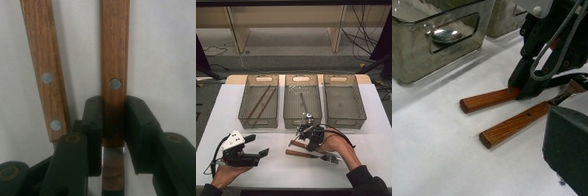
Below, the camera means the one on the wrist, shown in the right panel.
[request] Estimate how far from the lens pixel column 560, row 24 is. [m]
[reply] Estimated at 0.241 m.
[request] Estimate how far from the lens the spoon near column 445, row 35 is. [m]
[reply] Estimated at 0.324 m.
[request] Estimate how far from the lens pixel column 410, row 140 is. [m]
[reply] Estimated at 0.200 m.
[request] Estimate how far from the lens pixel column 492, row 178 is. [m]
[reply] Estimated at 0.199 m.
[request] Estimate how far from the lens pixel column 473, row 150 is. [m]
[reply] Estimated at 0.213 m.
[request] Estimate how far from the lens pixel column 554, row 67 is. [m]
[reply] Estimated at 0.249 m.
